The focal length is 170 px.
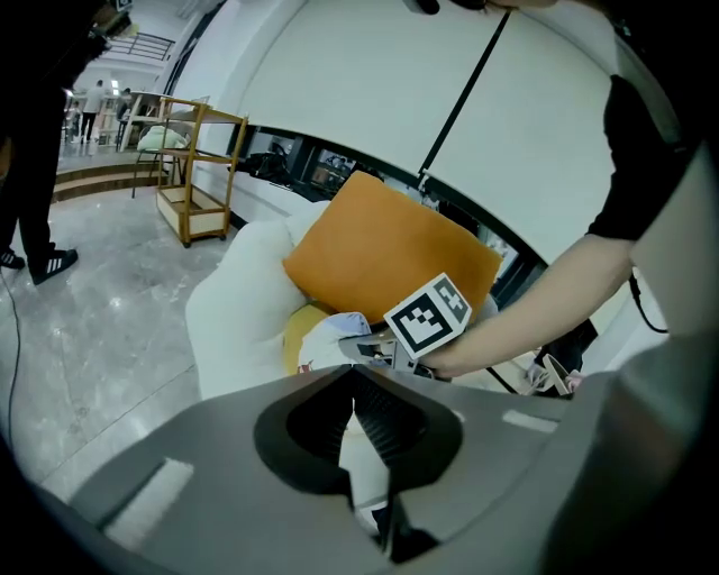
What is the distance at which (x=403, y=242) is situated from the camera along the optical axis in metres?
0.404

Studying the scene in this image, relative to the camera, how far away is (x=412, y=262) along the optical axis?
399 mm

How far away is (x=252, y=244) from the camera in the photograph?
1.325 ft

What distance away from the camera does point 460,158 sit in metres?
0.649

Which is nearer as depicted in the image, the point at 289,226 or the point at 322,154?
the point at 289,226

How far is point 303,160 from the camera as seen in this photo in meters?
1.017

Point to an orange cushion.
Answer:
[388, 253]

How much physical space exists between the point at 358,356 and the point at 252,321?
24.5 centimetres

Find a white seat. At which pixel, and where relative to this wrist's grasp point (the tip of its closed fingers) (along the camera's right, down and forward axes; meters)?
(242,304), offset (-0.268, -0.013, 0.220)

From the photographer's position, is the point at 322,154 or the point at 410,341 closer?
the point at 410,341

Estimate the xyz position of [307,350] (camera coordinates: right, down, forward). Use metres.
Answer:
(-0.101, 0.123, 0.306)

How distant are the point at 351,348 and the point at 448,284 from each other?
0.174 metres

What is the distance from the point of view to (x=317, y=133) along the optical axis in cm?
81.0

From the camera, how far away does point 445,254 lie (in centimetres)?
40.0

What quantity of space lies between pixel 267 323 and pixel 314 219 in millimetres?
342

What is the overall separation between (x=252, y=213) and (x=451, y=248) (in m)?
1.138

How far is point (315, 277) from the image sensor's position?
1.381 ft

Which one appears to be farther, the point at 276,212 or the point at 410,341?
the point at 276,212

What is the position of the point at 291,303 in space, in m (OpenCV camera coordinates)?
(-0.178, 0.044, 0.423)
